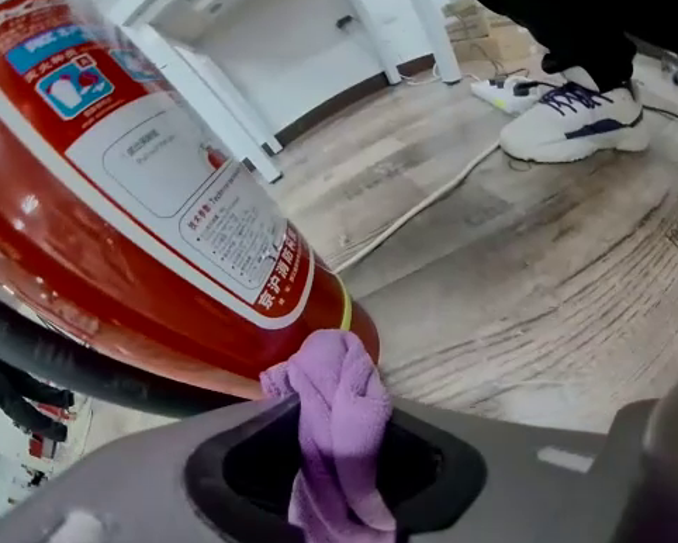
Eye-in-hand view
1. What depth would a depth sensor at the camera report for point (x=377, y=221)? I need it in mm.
From the lens, point (x=377, y=221) is about 282 mm away.
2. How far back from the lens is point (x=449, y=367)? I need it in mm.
From where the picture was taken, point (x=449, y=367) is about 140 mm away.
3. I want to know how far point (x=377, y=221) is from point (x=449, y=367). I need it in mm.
The estimated distance from point (x=449, y=367) to point (x=377, y=221) is 200 mm.
